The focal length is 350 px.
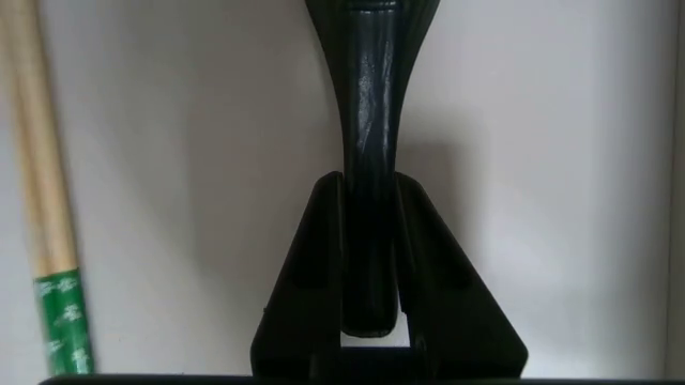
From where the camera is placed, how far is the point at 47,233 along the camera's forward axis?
0.426 ft

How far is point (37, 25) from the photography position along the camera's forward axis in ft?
0.41

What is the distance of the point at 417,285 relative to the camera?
3.23 inches

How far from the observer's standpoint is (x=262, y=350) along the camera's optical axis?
6.7cm

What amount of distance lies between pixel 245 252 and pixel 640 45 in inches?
6.69

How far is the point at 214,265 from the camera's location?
14.1cm

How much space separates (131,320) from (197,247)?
0.141ft

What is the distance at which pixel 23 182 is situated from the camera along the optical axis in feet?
0.42

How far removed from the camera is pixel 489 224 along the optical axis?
0.14 meters

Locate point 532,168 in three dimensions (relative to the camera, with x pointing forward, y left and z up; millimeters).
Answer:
(138, -77, 10)

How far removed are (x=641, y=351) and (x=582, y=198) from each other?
3.00 inches

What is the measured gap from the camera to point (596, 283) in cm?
14.6

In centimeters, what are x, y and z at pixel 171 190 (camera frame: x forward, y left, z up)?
(13.6, 6.6, 0.1)

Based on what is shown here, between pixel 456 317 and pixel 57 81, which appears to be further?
pixel 57 81

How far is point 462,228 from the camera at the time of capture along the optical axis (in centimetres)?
14.1

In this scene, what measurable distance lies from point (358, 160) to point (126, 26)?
9.9 centimetres

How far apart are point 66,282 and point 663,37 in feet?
0.80

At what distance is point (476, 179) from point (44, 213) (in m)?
0.17

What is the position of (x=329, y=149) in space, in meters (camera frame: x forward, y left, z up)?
(0.131, 0.004, 0.016)

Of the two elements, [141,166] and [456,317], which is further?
[141,166]
